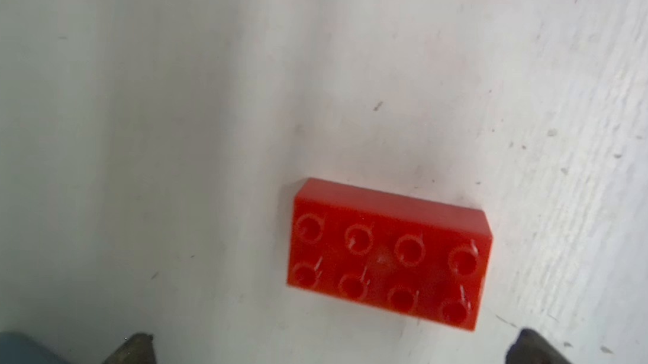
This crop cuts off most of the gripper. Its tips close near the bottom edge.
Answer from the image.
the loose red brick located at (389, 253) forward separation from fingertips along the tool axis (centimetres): 3.4
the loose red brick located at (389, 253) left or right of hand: right
